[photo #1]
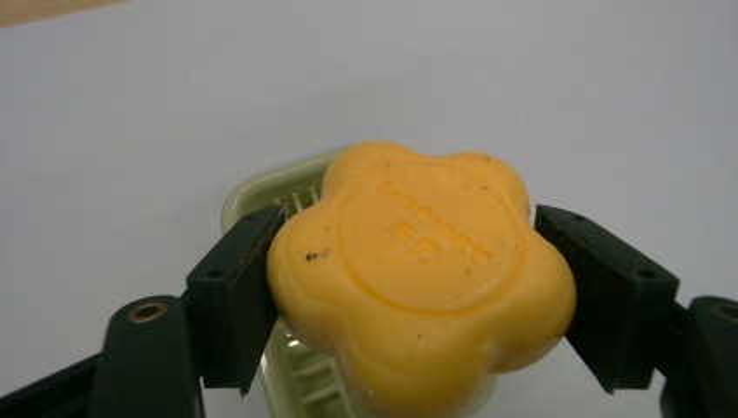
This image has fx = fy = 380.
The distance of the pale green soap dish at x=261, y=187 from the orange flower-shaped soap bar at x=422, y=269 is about 4.6 inches.
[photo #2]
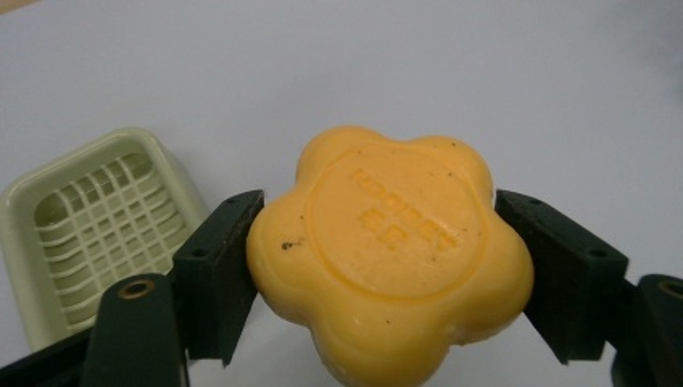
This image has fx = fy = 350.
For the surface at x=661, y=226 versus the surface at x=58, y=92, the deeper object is the surface at x=58, y=92.
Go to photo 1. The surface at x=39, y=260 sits 7.2 inches from the camera.
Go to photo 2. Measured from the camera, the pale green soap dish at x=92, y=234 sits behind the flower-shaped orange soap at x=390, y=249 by 4.6 inches.
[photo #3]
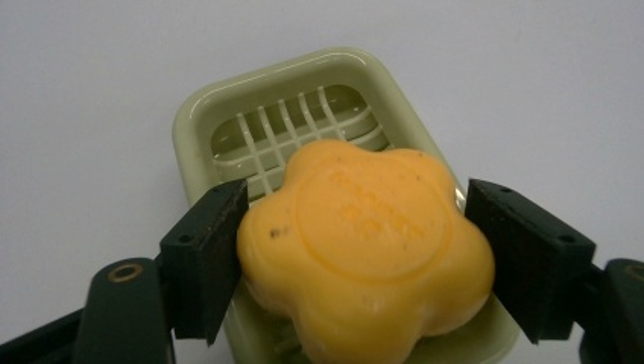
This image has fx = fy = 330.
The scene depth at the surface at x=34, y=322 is 4.7 inches.
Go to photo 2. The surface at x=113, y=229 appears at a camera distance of 7.3 inches.
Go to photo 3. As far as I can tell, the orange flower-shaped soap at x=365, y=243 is 2.7 inches from the camera.
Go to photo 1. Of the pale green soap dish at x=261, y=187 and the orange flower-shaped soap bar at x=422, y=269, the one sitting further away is the pale green soap dish.
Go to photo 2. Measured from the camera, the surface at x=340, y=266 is 2.6 inches away.
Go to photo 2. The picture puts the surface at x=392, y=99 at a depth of 9.4 inches.
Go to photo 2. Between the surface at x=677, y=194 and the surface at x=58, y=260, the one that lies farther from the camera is the surface at x=677, y=194.
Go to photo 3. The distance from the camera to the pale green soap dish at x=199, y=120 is 4.7 inches.
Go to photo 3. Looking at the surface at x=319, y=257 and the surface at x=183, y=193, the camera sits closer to the surface at x=319, y=257.
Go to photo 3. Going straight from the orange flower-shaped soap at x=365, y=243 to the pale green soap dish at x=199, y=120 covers 3.2 inches.
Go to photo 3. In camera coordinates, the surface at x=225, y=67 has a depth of 6.6 inches.
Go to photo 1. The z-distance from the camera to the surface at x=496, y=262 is 2.7 inches.
